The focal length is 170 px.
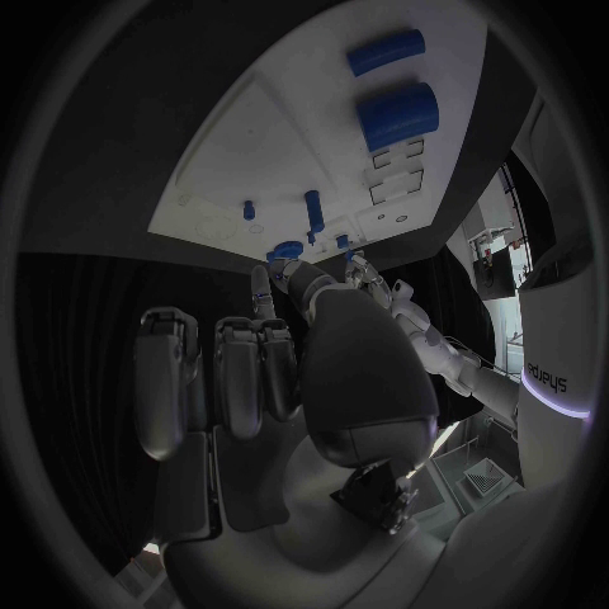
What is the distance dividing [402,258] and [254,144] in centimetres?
66.0

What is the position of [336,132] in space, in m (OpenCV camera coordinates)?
(0.033, -0.122, 0.122)

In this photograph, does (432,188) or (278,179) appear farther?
(432,188)

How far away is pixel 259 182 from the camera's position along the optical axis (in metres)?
0.149

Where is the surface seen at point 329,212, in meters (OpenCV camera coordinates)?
(0.045, -0.110, 0.243)

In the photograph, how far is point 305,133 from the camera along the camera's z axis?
0.121m

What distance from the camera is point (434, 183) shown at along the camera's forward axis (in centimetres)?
18.4

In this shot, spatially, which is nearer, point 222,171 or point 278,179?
point 222,171

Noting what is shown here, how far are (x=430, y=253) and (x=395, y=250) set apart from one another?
0.256 m

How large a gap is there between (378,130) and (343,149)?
0.055 metres

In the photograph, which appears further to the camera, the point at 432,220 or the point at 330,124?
the point at 432,220

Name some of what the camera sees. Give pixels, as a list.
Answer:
- cylinders (396,114)

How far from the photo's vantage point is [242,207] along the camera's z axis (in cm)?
17.9

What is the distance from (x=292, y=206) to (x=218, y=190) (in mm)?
90

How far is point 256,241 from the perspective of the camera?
29.0 centimetres

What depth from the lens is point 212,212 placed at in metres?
0.188

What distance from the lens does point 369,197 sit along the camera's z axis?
0.218 metres

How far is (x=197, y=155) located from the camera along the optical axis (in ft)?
0.331
